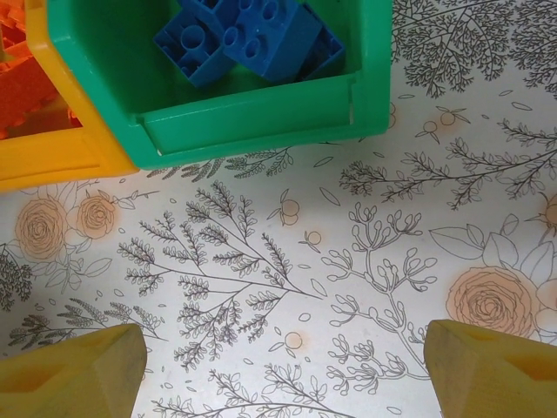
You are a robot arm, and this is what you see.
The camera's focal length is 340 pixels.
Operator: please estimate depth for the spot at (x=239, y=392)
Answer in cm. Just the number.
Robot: 18
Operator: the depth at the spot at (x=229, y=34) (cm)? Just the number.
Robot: 15
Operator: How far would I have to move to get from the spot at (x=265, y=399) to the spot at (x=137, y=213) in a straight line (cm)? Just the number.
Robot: 13
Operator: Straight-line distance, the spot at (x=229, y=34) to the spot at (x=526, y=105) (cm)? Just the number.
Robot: 14
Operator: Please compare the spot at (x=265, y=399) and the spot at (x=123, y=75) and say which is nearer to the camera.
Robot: spot at (x=123, y=75)
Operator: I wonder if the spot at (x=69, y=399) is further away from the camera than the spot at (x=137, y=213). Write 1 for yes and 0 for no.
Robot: 0
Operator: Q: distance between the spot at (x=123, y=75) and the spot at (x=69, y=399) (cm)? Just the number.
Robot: 13
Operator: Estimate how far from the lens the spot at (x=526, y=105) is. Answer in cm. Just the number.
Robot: 16
